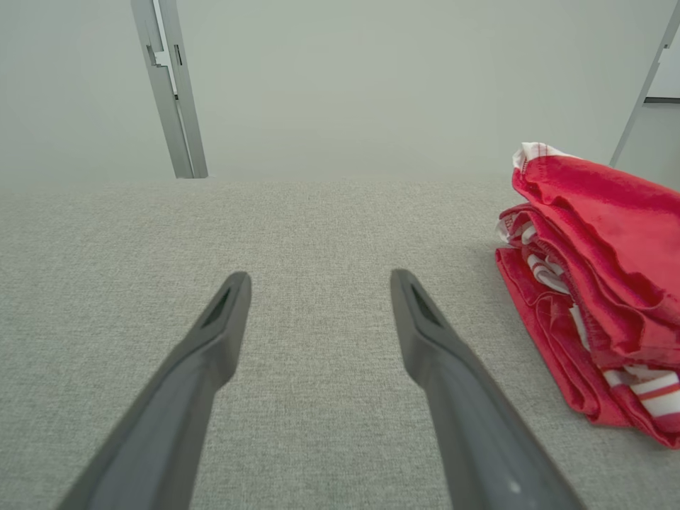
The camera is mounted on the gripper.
What is the depth value of the point at (659, 358), in centimetres? -> 17.0
Find how much deeper the point at (99, 430) is than the point at (403, 302) in this image. Answer in centimetres. -> 7.0
Give me the range from the camera to the point at (210, 384). Answer in centimetres. -> 7.5
What's the depth to the point at (418, 488), in centimetres? -> 16.4
Distance of the point at (526, 363) from the lens, in centimetres? -> 21.9
